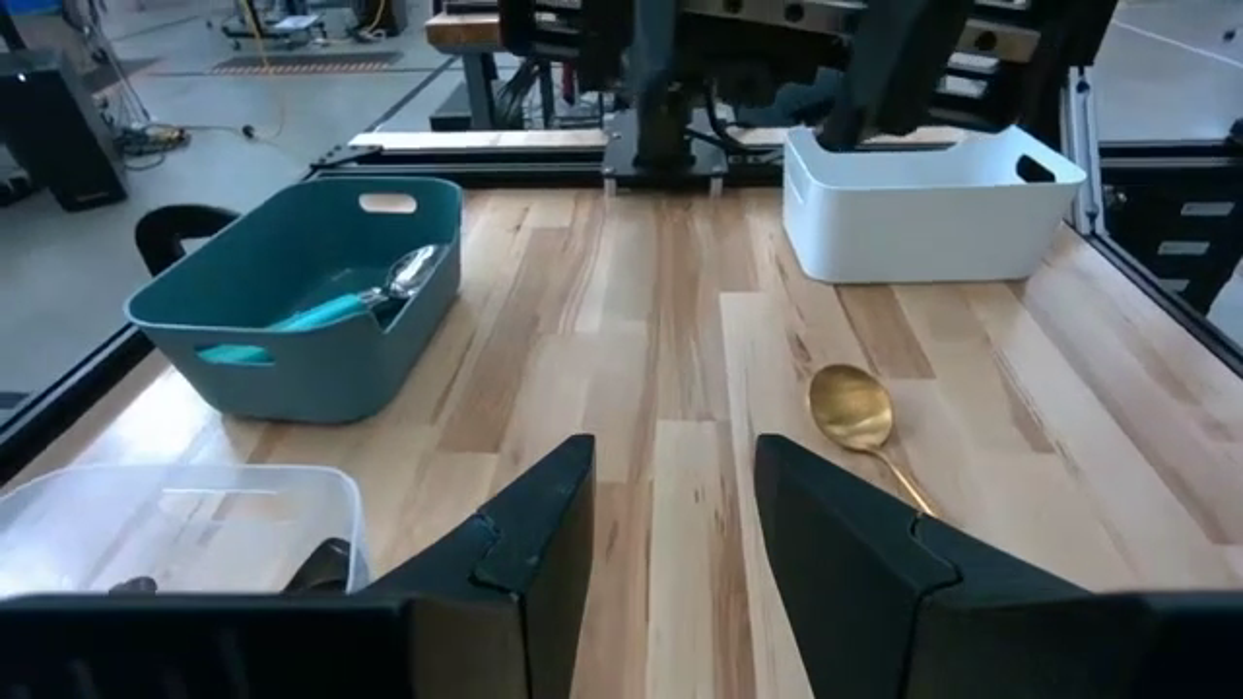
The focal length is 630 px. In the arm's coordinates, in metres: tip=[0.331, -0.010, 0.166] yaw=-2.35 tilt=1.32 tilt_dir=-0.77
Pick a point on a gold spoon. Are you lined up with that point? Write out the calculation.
Gold spoon: pixel (847, 397)
Going straight down, the gripper lands: below the picture
Offset right in the picture ≈ 0.114 m
Offset up in the picture ≈ 0.211 m
Picture right, in the arm's axes = (cos(yaw), sin(yaw)) = (cos(-2.35), sin(-2.35)) = (-0.703, -0.711)
Picture up, in the arm's axes = (-sin(yaw), cos(yaw)) = (0.711, -0.703)
Move = offset right * picture right + offset up * picture up = 0.114 * (-0.703, -0.711) + 0.211 * (0.711, -0.703) = (0.070, -0.229) m
Target = tip + move = (0.331, -0.010) + (0.070, -0.229) = (0.401, -0.239) m
Length of the move = sqrt(0.070^2 + (-0.229)^2) = 0.239 m
Lined up (within 0.02 m)? 0.239 >= 0.02, so no
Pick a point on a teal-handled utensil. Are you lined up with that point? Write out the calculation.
Teal-handled utensil: pixel (412, 268)
Going straight down, the gripper lands: below the picture
Offset right in the picture ≈ -0.174 m
Offset up in the picture ≈ 0.338 m
Picture right, in the arm's axes = (cos(yaw), sin(yaw)) = (cos(-2.35), sin(-2.35)) = (-0.703, -0.711)
Picture up, in the arm's axes = (-sin(yaw), cos(yaw)) = (0.711, -0.703)
Move = offset right * picture right + offset up * picture up = -0.174 * (-0.703, -0.711) + 0.338 * (0.711, -0.703) = (0.363, -0.114) m
Target = tip + move = (0.331, -0.010) + (0.363, -0.114) = (0.694, -0.124) m
Length of the move = sqrt(0.363^2 + (-0.114)^2) = 0.380 m
Lined up (within 0.02 m)? 0.380 >= 0.02, so no
